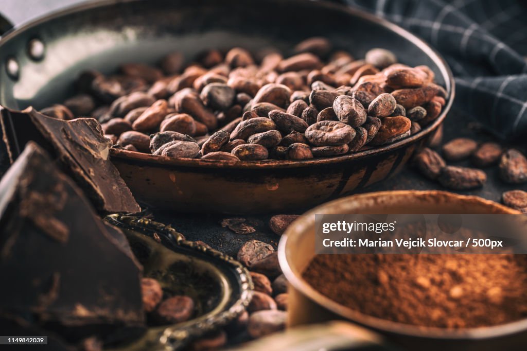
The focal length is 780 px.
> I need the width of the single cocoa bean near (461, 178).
roughly 1.1 cm
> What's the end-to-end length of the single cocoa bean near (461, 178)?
I'd say 2.3 cm.
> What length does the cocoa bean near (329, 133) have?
2.1 cm or so.
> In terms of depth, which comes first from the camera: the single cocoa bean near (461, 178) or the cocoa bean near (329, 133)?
Should be the cocoa bean.
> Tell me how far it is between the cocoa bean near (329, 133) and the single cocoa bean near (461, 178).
Roughly 8.8 cm in a straight line.
